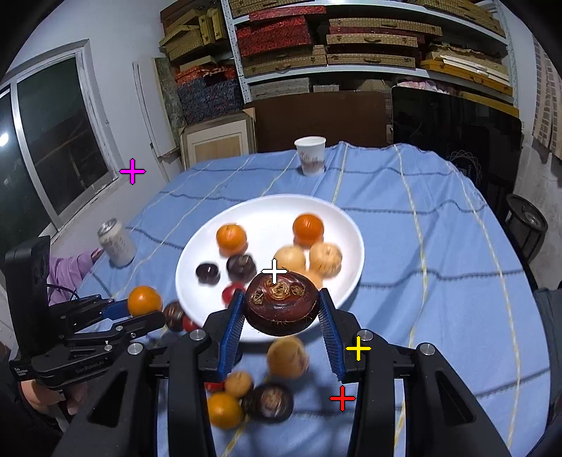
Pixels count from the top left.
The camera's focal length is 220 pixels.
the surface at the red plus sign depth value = 154 mm.
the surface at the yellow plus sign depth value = 71 mm.
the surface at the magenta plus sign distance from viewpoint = 1183 mm.
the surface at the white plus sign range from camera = 119 mm.
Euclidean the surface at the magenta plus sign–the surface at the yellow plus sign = 1620 mm.
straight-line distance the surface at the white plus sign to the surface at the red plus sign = 145 mm.
